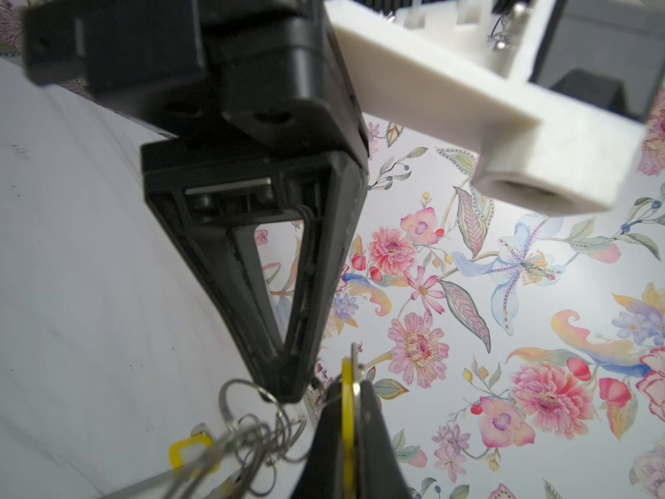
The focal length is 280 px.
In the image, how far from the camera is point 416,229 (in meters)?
0.664

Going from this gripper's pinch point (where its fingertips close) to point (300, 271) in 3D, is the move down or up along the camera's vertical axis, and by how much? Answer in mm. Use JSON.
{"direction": "up", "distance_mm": 40}

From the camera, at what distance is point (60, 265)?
40.5cm

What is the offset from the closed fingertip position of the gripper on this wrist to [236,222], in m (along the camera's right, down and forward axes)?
(-0.038, -0.055, 0.002)

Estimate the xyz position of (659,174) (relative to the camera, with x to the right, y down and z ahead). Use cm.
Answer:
(60.8, -13.0, 47.6)

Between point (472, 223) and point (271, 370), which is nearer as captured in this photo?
point (271, 370)

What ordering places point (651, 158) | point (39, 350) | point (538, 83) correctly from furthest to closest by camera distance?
point (651, 158) → point (39, 350) → point (538, 83)

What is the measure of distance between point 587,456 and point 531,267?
324 millimetres

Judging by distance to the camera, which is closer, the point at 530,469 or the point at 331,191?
the point at 331,191

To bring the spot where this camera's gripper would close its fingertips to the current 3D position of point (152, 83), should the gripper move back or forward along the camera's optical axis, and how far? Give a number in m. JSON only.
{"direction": "back", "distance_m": 0.040}

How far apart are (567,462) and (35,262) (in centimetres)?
89.5

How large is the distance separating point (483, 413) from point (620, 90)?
2.202ft

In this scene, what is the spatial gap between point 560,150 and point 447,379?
0.649m

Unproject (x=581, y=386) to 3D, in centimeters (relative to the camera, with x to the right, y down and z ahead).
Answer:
(46.7, 23.9, 50.6)

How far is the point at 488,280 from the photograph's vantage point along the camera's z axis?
58.9 cm

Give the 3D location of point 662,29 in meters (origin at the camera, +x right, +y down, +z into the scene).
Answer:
(0.072, -0.045, 0.055)

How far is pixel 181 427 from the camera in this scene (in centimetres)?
43.6

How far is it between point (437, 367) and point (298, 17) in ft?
2.237

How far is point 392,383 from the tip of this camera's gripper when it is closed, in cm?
63.1

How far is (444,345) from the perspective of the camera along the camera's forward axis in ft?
2.031

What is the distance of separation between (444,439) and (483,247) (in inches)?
15.62

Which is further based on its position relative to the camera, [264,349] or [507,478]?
[507,478]

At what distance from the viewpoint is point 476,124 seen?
0.078 m

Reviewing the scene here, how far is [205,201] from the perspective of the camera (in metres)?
0.090

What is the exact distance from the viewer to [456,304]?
24.16 inches

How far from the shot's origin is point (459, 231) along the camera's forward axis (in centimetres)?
62.2

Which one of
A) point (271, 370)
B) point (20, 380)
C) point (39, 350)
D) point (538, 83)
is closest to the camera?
point (538, 83)
